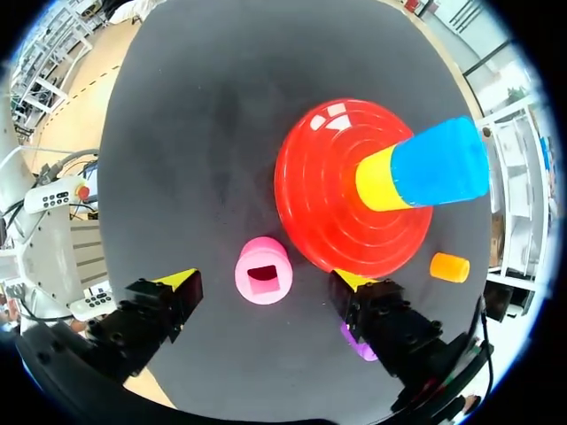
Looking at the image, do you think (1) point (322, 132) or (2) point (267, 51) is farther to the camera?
(2) point (267, 51)

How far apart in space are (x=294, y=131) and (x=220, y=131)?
0.068 m

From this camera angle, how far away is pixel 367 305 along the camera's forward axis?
0.061 metres

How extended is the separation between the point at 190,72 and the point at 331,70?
0.533 ft

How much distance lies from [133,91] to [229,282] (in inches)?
10.06

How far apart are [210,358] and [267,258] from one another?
0.534 ft

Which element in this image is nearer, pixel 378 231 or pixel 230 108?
pixel 378 231

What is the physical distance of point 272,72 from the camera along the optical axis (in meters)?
0.162

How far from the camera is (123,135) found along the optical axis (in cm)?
15.3

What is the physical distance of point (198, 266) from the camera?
154 millimetres

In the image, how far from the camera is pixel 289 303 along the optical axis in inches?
6.15

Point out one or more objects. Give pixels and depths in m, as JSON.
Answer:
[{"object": "pink cylinder", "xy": [263, 270], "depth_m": 0.109}, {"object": "yellow cylinder", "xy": [376, 181], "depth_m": 0.114}]

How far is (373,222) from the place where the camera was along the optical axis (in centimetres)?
13.8

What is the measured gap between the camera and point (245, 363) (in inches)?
5.99

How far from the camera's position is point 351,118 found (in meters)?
0.141

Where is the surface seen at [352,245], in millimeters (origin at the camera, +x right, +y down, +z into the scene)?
(63, 31, 137)

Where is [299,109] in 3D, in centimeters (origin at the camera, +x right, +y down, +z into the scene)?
(2.6, -9.4, 16.1)
